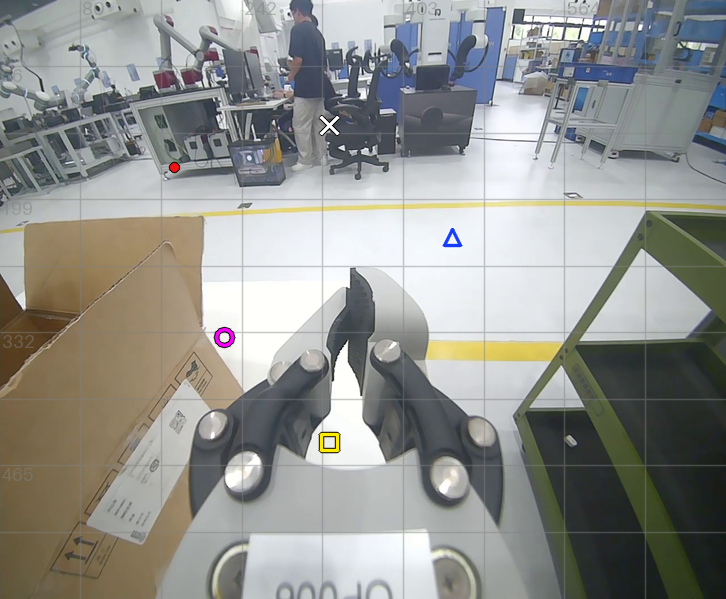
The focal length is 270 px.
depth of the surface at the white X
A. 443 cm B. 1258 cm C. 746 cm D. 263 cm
D
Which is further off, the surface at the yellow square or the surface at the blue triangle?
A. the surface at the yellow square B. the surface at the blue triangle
B
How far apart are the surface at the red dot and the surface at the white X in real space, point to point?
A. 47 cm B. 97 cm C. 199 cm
C
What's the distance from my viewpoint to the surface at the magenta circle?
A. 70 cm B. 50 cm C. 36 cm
B
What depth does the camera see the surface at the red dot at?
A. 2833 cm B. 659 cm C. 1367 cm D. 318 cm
D
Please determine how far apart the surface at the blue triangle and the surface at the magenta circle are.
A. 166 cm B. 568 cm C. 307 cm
A
